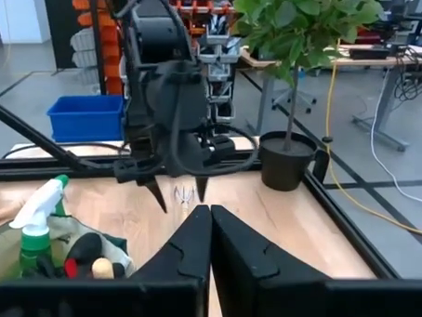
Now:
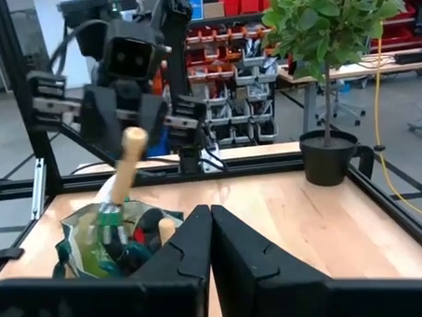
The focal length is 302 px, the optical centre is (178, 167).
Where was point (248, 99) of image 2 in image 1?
[208, 79]
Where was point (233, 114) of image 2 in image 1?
hidden
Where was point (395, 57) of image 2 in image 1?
[349, 51]
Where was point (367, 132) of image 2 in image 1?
[317, 122]
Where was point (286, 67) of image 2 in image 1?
[247, 48]
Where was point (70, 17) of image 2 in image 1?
moved
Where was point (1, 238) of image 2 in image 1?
out of view
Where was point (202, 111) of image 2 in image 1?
moved
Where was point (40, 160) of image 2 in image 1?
out of view
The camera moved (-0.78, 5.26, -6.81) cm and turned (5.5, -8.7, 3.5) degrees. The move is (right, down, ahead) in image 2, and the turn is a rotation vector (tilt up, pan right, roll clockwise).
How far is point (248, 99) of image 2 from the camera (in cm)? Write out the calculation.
Match in image 1: (208, 79)
Lens distortion: small
Without the rotation = (208, 79) rotated by (-5.5, 8.7, -3.5) degrees = (249, 105)
Parallax in y = 105 − 99 = 6 px, too small to triangulate
Depth ≈ 239.9 cm
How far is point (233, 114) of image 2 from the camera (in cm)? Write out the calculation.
Match in image 1: hidden, so can't triangulate
Depth ≈ 247.7 cm
